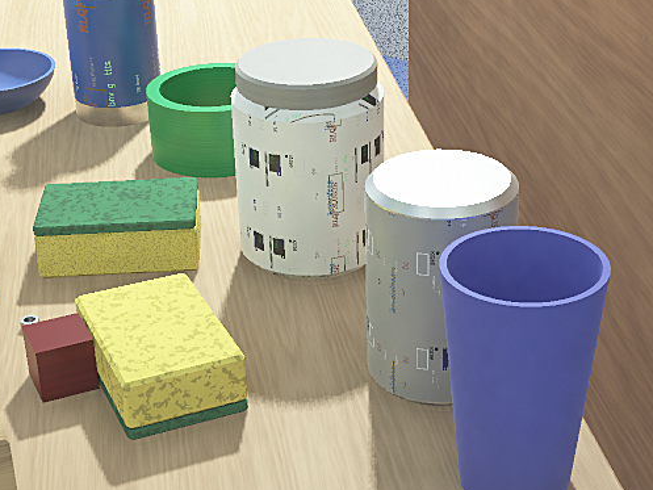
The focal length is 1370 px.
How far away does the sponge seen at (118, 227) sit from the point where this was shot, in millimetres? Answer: 798 mm
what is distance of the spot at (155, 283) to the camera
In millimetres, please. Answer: 736 mm
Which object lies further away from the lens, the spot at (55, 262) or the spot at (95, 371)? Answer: The spot at (55, 262)
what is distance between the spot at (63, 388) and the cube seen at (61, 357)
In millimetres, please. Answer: 18 mm
